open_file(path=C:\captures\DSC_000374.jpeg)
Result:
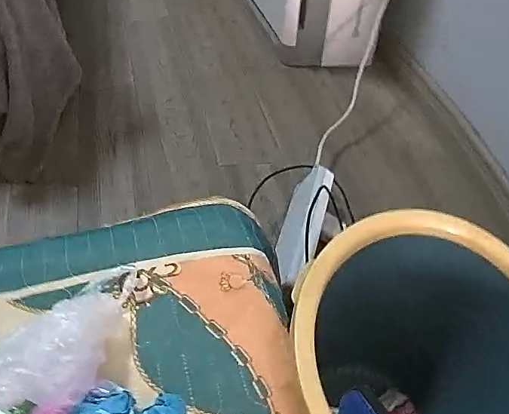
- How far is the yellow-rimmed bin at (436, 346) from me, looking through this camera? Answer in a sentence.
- Along the camera's viewing axis, the yellow-rimmed bin at (436, 346) is 49.0 centimetres out.
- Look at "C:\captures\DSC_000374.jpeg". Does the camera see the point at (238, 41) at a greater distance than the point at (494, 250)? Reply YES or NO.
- YES.
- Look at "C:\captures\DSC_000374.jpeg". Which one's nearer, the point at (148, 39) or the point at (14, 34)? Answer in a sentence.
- For the point at (148, 39) versus the point at (14, 34), closer to the camera is the point at (14, 34).
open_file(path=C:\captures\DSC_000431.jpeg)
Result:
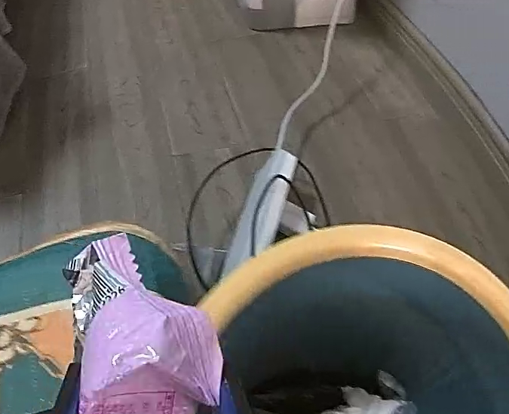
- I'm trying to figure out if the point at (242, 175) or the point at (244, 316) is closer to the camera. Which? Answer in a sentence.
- The point at (242, 175) and the point at (244, 316) differ in depth, and the closer of them is the point at (244, 316).
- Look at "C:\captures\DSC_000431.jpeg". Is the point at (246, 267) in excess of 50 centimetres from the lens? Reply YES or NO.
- NO.
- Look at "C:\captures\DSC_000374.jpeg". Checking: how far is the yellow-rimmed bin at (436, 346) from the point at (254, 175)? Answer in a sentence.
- The vector from the yellow-rimmed bin at (436, 346) to the point at (254, 175) has a length of 42.3 centimetres.
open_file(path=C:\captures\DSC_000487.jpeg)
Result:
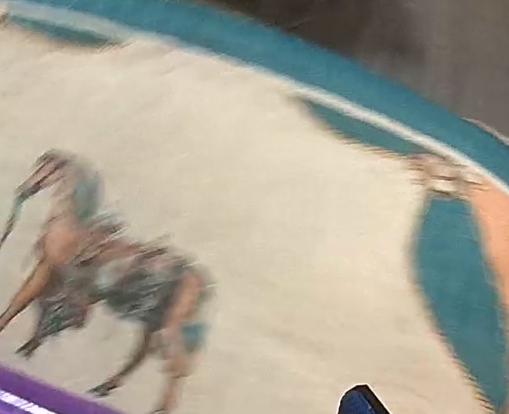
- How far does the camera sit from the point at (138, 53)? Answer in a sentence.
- In camera coordinates, the point at (138, 53) has a depth of 27.7 centimetres.
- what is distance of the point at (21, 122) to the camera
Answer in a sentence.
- Measured from the camera, the point at (21, 122) is 24.1 centimetres away.
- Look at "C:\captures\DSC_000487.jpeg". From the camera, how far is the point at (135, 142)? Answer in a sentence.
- The point at (135, 142) is at a depth of 24.9 centimetres.
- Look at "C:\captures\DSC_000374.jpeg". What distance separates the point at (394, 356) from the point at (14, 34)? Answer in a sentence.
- Taking depth into account, the point at (394, 356) and the point at (14, 34) are 68.5 centimetres apart.
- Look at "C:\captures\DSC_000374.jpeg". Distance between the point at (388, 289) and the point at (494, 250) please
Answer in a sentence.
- A string stretched from the point at (388, 289) to the point at (494, 250) would measure 11.6 centimetres.
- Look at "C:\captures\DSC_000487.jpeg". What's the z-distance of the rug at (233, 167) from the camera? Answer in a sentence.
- Seen from the camera, the rug at (233, 167) lies at a depth of 25.3 centimetres.
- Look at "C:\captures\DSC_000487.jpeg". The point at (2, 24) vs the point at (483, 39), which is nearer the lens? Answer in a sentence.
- Between the point at (2, 24) and the point at (483, 39), the one closer to the camera is the point at (2, 24).
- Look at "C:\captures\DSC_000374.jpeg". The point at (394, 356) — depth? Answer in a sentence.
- The distance from the camera to the point at (394, 356) is 52.6 centimetres.
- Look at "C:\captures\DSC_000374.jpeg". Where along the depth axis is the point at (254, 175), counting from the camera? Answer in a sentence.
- The point at (254, 175) lies at roughly 79.3 centimetres from the camera.
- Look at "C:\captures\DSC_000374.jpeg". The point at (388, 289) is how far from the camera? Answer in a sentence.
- In camera coordinates, the point at (388, 289) has a depth of 44.7 centimetres.
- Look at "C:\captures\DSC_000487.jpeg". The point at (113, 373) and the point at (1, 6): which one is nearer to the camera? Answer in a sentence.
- Of the point at (113, 373) and the point at (1, 6), the one in front from the camera's view is the point at (113, 373).
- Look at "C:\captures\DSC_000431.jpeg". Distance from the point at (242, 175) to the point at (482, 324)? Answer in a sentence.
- A straight line from the point at (482, 324) to the point at (242, 175) would be 44.5 centimetres long.
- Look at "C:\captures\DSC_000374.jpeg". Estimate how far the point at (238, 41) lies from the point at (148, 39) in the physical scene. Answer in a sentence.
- The point at (148, 39) and the point at (238, 41) sit about 21.9 centimetres from each other.
